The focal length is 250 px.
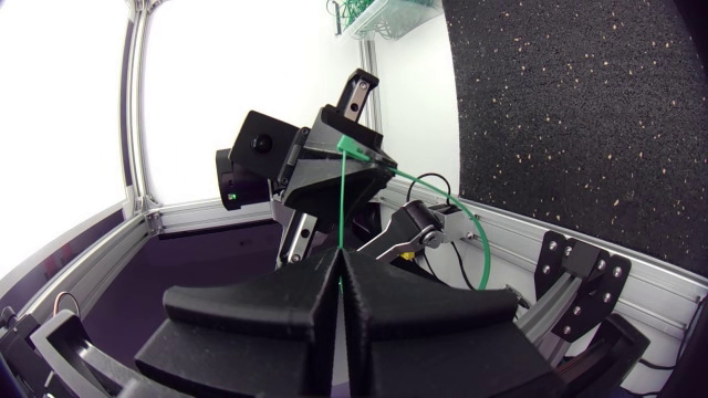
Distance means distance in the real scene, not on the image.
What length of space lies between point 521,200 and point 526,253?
0.089 m

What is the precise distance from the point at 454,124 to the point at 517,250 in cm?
28.5

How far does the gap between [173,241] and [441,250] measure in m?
2.876

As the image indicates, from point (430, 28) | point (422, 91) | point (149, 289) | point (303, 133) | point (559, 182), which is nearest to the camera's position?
point (303, 133)

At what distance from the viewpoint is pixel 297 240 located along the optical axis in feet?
0.570

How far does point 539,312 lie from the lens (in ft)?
0.526

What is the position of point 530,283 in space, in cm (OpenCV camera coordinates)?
(33.1, 17.2, 33.1)

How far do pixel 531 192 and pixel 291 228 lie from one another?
1.204 feet

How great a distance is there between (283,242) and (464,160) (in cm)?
41.2

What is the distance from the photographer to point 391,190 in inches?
28.30

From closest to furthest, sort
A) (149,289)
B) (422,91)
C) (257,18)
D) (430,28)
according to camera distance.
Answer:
(430,28) → (422,91) → (257,18) → (149,289)

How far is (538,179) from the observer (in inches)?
12.07

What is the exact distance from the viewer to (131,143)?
1.703ft

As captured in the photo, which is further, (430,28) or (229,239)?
(229,239)

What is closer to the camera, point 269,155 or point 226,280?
point 269,155

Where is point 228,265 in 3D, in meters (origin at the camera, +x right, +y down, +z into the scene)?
(-1.252, 0.864, 2.439)

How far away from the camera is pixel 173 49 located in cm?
54.5

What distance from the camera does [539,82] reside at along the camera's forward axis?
0.269m

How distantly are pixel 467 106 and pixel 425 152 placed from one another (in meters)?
0.186

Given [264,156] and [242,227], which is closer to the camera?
[264,156]

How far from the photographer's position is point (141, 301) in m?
1.794

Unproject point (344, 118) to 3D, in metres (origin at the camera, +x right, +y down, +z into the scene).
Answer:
(0.001, -0.046, 0.167)

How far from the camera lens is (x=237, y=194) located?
234 millimetres
